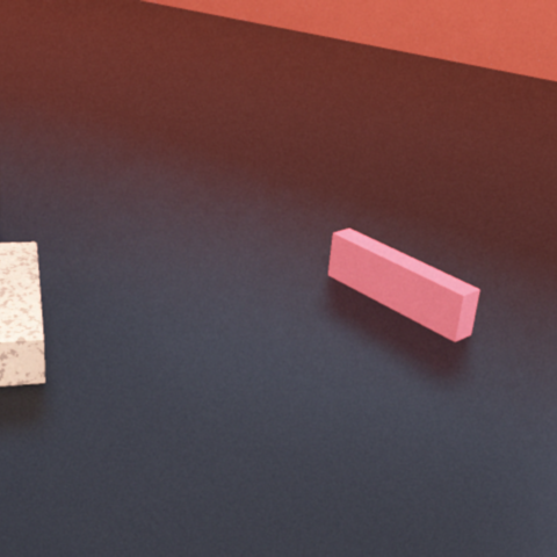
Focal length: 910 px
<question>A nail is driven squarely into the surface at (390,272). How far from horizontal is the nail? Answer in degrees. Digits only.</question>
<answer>0</answer>
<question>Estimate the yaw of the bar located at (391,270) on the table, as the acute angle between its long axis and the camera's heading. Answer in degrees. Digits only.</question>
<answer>44</answer>
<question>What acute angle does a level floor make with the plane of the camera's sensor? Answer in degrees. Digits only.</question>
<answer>65</answer>
